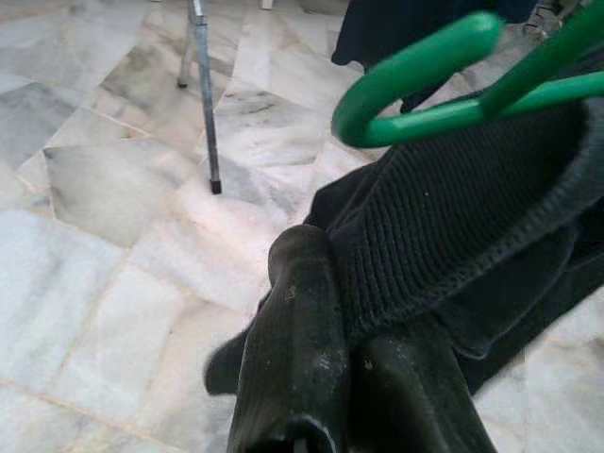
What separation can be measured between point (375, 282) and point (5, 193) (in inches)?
37.13

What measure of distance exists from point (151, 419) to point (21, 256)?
0.39 metres

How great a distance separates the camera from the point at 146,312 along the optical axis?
70.4cm

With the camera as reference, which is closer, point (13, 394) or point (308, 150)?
point (13, 394)

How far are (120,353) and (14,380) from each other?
152mm

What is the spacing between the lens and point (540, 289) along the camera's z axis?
0.09 metres

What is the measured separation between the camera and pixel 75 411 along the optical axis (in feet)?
1.97

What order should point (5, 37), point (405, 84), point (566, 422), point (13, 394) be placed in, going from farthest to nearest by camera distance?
point (5, 37) → point (566, 422) → point (13, 394) → point (405, 84)

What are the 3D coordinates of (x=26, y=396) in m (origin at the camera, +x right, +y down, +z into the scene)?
(-0.438, 0.265, 0.596)

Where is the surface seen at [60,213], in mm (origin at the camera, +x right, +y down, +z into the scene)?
(-499, -28, 770)

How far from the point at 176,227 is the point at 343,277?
79.4 cm

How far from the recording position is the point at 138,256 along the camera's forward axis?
75.6 centimetres

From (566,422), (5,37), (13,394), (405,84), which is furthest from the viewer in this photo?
(5,37)

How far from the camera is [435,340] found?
2.41 inches

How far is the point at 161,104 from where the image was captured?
997 mm

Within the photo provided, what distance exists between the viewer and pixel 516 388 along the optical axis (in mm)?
796

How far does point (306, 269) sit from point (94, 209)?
2.781 ft

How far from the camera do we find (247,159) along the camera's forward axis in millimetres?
962

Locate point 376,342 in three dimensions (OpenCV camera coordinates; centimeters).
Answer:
(1.1, 1.8, 5.9)

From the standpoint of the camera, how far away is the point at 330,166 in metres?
1.01

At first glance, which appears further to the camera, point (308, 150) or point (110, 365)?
point (308, 150)

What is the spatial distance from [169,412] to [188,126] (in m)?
0.66

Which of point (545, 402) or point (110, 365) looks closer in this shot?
point (110, 365)
